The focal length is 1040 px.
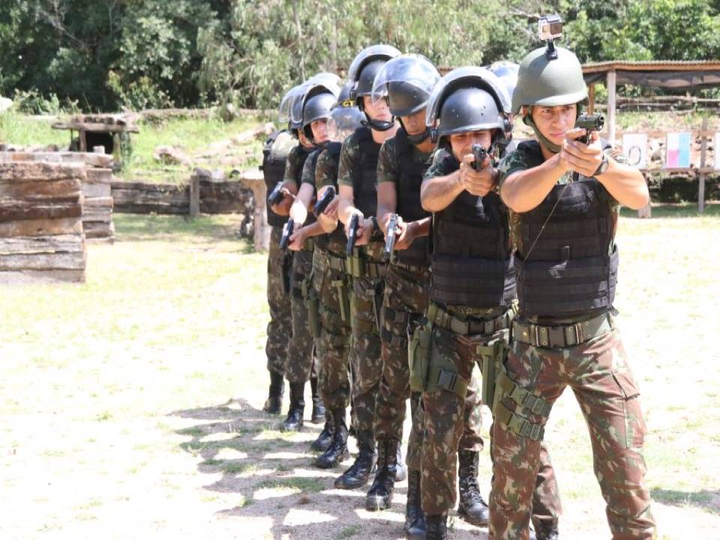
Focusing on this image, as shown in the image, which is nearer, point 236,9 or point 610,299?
point 610,299

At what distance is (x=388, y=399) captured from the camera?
5.45m

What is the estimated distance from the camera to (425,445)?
15.5ft

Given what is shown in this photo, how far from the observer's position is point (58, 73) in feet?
122

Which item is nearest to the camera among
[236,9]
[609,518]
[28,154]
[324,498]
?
[609,518]

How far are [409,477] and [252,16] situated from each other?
16583 millimetres

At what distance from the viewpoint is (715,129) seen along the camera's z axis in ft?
72.0

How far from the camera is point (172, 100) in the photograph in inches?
1452

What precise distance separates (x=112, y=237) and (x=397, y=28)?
6.90 m

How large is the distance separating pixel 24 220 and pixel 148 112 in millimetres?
19264

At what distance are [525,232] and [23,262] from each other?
1082 cm

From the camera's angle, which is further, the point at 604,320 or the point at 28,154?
the point at 28,154

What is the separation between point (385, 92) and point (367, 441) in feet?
6.49

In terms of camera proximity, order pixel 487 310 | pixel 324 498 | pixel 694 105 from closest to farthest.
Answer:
pixel 487 310 < pixel 324 498 < pixel 694 105

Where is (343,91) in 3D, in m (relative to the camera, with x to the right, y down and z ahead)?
(-0.11, -1.13, 6.59)

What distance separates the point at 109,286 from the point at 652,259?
292 inches

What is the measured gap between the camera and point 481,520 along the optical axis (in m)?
5.23

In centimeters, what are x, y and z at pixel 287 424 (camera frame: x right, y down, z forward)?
(-51, 110, 738)

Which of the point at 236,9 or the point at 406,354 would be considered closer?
the point at 406,354

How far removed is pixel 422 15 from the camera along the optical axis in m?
20.2

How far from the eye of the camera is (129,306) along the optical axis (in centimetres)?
1258

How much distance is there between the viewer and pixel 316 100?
6746 mm

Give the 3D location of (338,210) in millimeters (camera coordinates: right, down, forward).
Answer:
(-117, -327, 5715)
